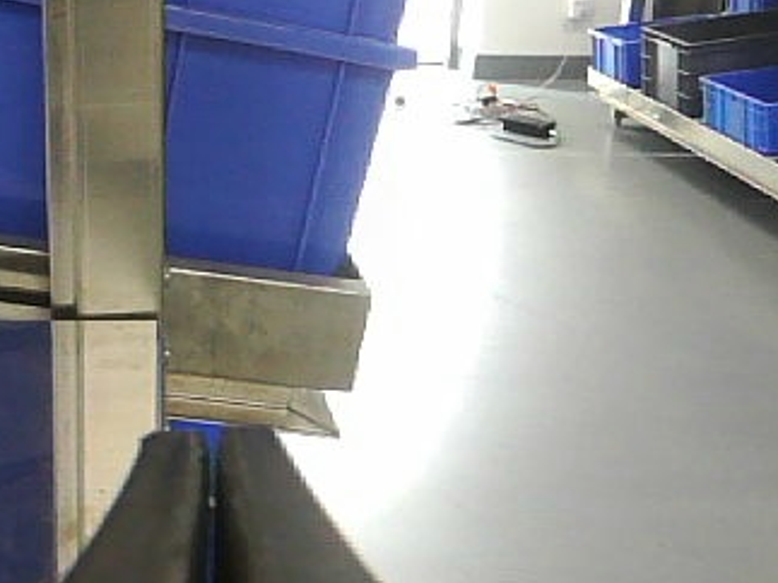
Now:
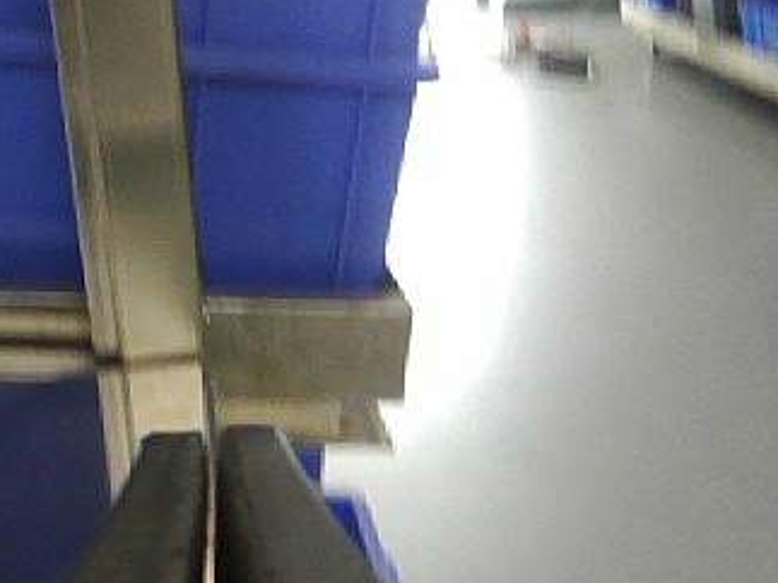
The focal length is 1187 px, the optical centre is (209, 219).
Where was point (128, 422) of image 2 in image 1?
[81, 364]
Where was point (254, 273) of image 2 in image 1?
[217, 243]
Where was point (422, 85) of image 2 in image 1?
[398, 75]
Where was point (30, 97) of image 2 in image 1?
[9, 41]
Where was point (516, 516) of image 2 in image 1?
[450, 556]
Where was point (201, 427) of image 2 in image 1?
[154, 373]
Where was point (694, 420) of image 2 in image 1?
[632, 477]
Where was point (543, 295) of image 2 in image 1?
[492, 344]
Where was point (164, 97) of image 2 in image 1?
[147, 43]
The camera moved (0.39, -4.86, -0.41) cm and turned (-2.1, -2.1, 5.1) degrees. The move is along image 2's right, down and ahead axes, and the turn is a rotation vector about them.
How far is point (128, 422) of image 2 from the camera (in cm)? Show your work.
Same point in image 1: (81, 364)
Lens distortion: small
Corrected for the turn = (81, 364) rotated by (2.1, 2.1, -5.1) degrees = (137, 328)
Parallax in y = 328 − 422 = -94 px
Pixels from centre = 328 − 219 = 109 px
Depth = (focal length × move down − pixels from centre × move ahead) ÷ parallax = (1187 × (-4.86) − 109 × (-0.41)) ÷ (-94) = (-5768.82 − (-44.69)) ÷ (-94) = -5724.13 ÷ (-94) = 60.9 cm
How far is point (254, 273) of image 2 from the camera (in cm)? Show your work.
Same point in image 1: (217, 243)
Lens distortion: small
Corrected for the turn = (217, 243) rotated by (2.1, 2.1, -5.1) degrees = (261, 197)
Parallax in y = 197 − 273 = -76 px
Pixels from centre = 197 − 219 = -22 px
Depth = (focal length × move down − pixels from centre × move ahead) ÷ parallax = (1187 × (-4.86) − (-22) × (-0.41)) ÷ (-76) = (-5768.82 − 9.02) ÷ (-76) = -5777.84 ÷ (-76) = 76.0 cm
